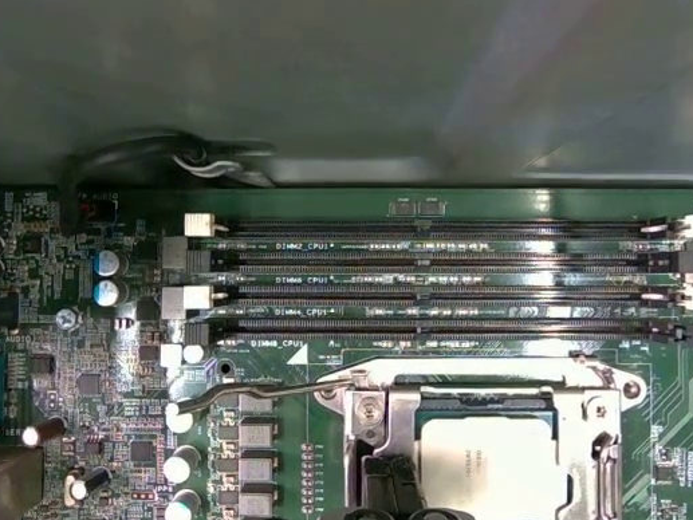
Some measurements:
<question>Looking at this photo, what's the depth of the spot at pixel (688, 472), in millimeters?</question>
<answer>I'd say 163 millimeters.</answer>
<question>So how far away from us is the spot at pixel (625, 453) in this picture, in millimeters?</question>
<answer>Roughly 163 millimeters.</answer>
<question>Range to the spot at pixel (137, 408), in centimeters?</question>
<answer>16.4 centimeters or so.</answer>
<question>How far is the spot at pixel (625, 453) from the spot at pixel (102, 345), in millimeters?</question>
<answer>They're about 166 millimeters apart.</answer>
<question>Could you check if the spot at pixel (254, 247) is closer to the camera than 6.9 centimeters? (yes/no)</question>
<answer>No.</answer>
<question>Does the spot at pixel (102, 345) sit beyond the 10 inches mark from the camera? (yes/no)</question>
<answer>No.</answer>
